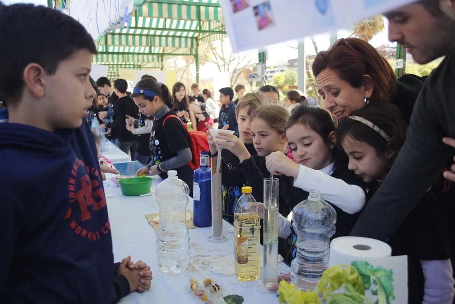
Operator: Before I pick it up, is the cooking oil bottle at (246,237) wider than 0.045 m?
Robot: yes
Operator: Find the true width of the plastic water bottle at (173,224). Answer in metres. Round it.
Robot: 0.1 m
Operator: The clear bottle with water at (311,239): how long? Answer in metres. Round it.
Robot: 0.3 m
